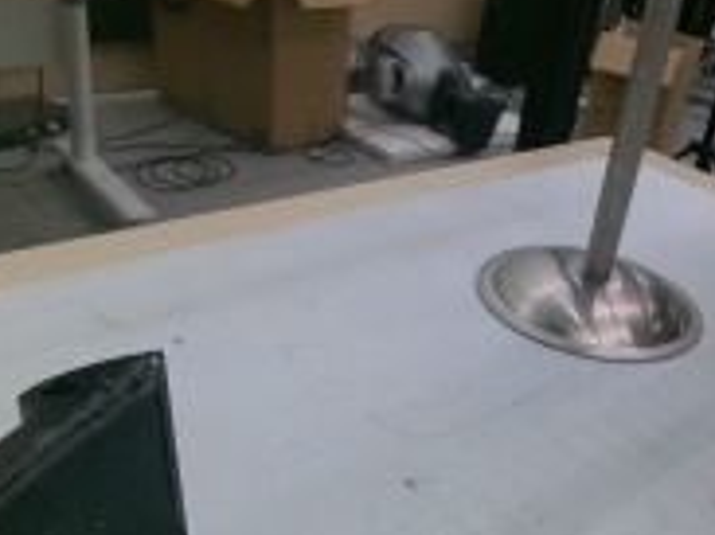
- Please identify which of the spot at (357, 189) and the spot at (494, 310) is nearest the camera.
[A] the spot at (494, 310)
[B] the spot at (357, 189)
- [A]
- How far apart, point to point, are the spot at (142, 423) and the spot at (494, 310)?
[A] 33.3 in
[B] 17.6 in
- [B]
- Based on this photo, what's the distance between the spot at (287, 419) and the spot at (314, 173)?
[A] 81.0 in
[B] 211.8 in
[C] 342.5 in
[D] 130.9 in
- [A]
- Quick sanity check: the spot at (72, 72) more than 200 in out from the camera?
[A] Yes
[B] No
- [B]
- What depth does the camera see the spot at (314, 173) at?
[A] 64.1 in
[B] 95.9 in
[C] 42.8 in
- [B]
